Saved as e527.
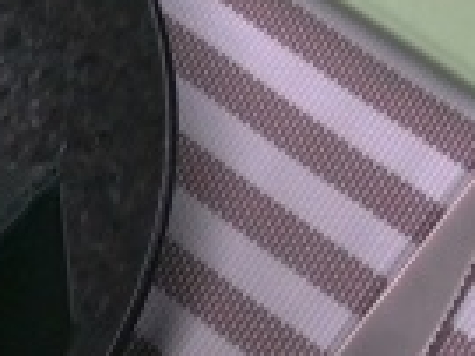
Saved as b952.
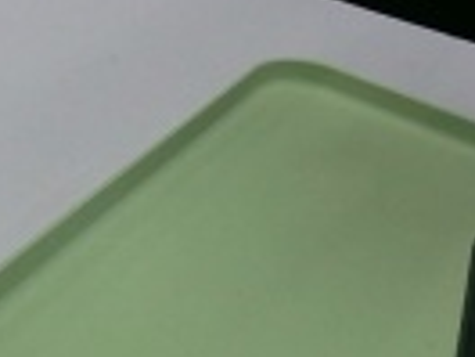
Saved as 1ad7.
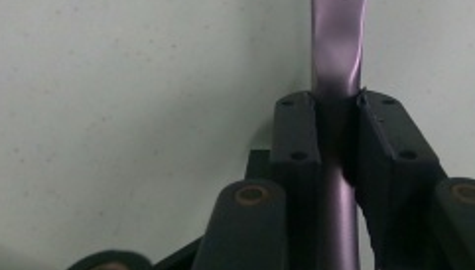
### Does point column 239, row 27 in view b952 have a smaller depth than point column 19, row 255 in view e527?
No.

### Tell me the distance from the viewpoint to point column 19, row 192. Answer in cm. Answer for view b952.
34.1 cm.

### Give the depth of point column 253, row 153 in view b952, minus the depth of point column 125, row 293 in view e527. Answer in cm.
22.3 cm.

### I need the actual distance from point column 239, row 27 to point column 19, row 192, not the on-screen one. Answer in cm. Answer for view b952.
23.0 cm.

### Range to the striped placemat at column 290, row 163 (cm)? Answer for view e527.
19.8 cm.

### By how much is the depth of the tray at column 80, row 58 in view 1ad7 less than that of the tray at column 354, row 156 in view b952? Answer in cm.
30.2 cm.

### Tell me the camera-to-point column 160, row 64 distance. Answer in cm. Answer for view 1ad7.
11.3 cm.

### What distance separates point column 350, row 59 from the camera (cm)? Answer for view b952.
51.0 cm.

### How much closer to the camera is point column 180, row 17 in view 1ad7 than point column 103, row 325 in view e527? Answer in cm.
6.3 cm.

